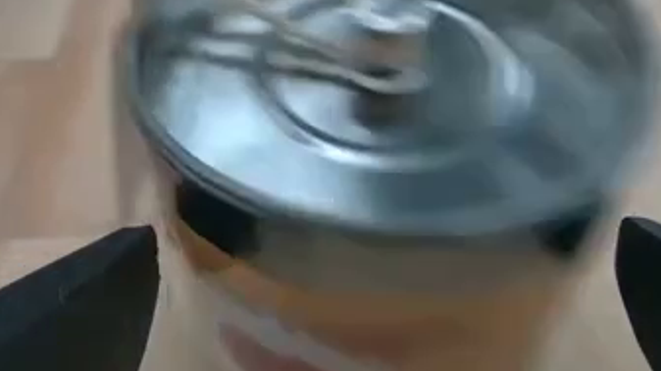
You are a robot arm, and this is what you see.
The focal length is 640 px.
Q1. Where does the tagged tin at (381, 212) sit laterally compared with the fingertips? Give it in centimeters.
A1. left: 0.5 centimeters

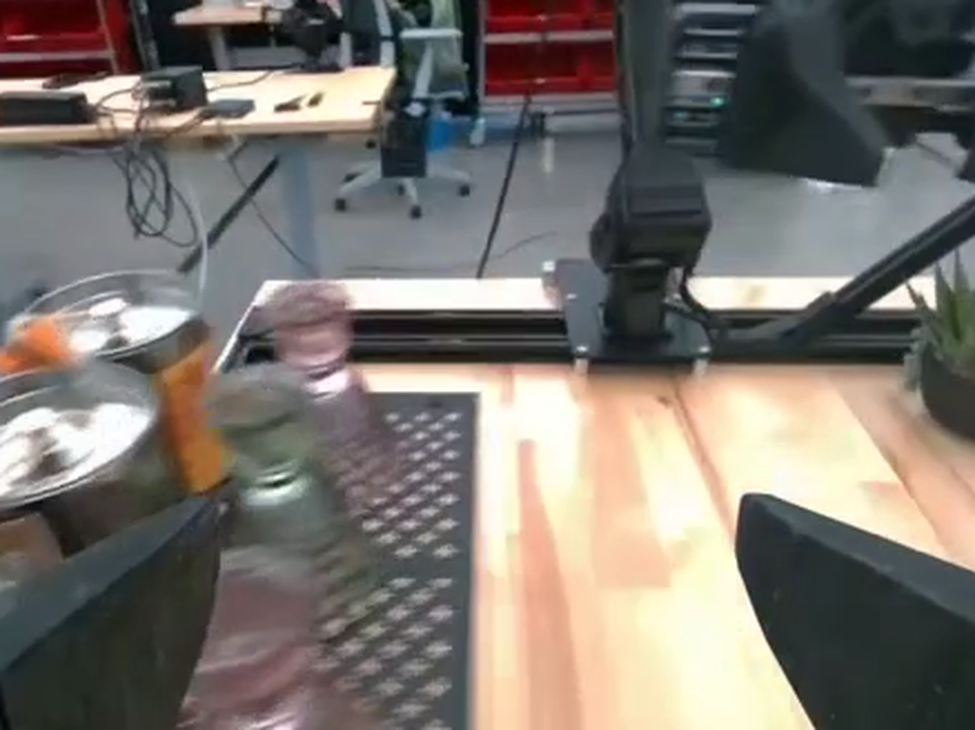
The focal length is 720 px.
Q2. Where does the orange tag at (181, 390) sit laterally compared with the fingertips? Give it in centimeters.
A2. left: 10.9 centimeters

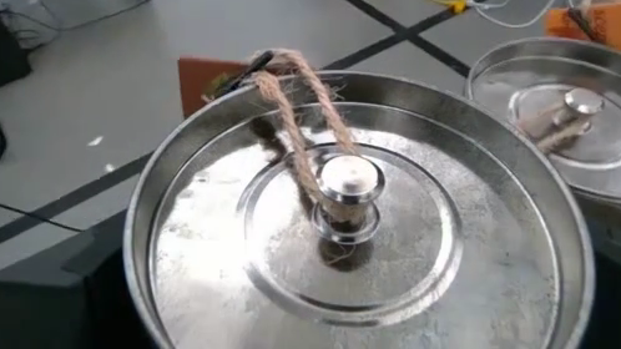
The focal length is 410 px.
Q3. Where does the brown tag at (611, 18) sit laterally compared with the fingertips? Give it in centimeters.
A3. right: 10.6 centimeters

